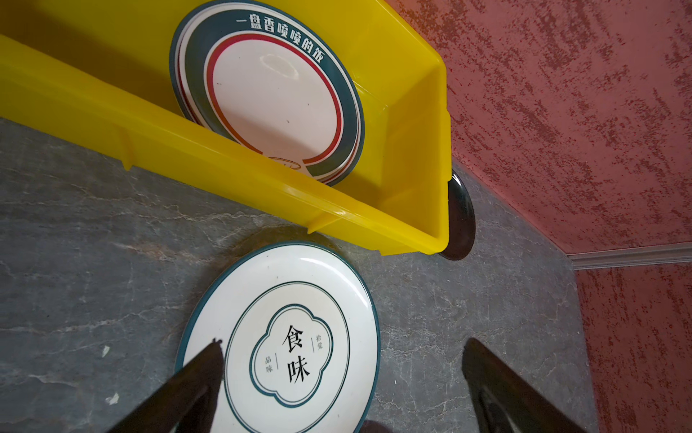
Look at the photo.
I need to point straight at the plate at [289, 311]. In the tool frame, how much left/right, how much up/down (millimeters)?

You'd move 48 millimeters to the left and 89 millimeters down.

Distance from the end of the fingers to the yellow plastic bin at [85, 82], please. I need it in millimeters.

160 millimeters.

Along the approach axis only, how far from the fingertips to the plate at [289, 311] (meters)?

Approx. 0.104 meters.

